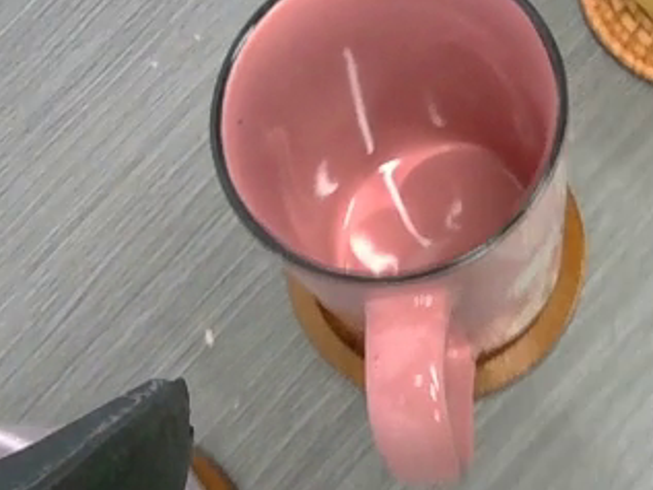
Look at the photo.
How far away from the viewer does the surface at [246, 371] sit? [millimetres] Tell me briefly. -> 336 millimetres or so.
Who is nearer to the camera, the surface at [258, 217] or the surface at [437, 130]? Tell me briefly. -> Looks like the surface at [258, 217].
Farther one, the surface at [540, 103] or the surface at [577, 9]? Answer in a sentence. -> That would be the surface at [577, 9].
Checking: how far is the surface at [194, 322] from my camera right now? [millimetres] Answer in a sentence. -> That's 347 millimetres.
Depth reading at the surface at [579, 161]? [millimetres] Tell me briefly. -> Close to 329 millimetres.
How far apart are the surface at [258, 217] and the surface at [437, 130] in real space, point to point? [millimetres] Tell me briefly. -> 107 millimetres or so.
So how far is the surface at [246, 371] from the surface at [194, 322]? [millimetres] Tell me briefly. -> About 29 millimetres, straight-line.
